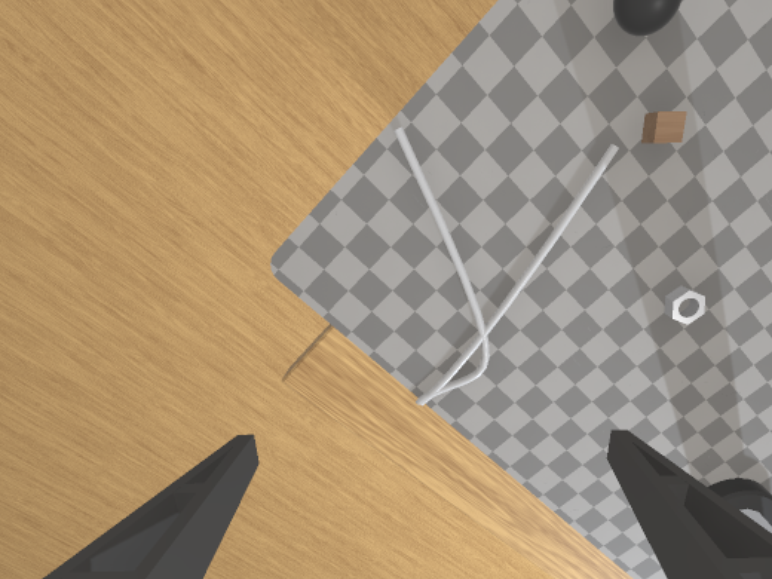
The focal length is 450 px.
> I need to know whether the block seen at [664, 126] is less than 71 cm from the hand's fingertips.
yes
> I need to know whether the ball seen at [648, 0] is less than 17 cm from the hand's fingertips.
no
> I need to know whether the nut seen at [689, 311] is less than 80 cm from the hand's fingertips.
yes
